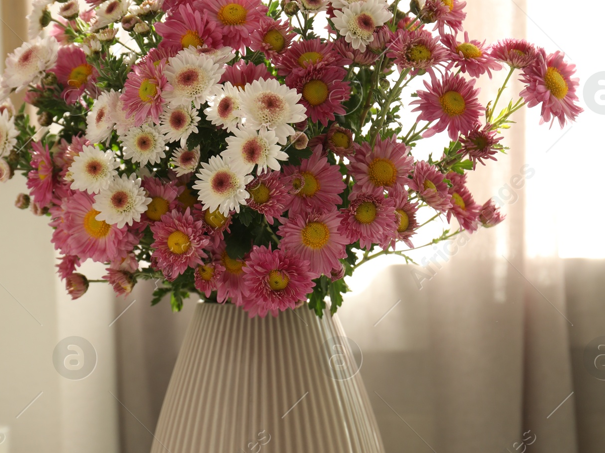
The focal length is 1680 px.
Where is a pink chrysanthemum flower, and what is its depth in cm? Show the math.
Location: (88, 230)
Opposite edges: (53, 209), (126, 253)
Size in pixels = √((126 − 53)² + (253 − 209)²) = 85 px
Actual size ≈ 5.0 cm
Depth = focal length × actual size / size in pixels = 1680 × 5.0 / 85 = 98.8 cm
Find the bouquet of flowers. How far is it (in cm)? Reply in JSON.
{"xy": [254, 105], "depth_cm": 94.3}
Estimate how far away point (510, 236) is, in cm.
140.9
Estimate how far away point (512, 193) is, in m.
1.40
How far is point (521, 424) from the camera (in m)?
1.41
